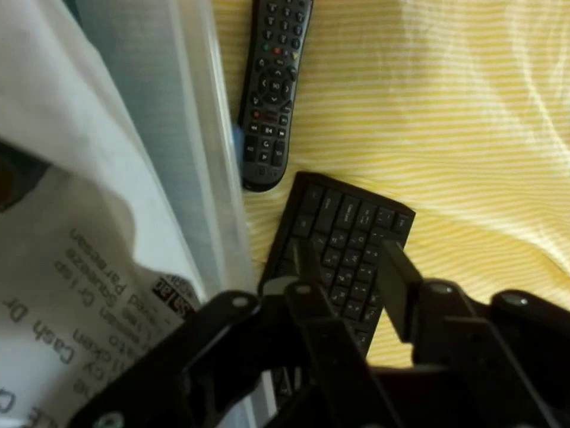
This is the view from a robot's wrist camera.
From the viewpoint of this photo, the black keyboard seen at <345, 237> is 42 centimetres away.
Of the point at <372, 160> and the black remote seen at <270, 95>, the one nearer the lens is the black remote seen at <270, 95>.
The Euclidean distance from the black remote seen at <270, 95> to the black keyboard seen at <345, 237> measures 15 centimetres.
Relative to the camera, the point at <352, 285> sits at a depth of 43 centimetres.
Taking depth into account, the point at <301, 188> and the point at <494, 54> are 24 centimetres apart.
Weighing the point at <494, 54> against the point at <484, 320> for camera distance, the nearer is the point at <484, 320>.
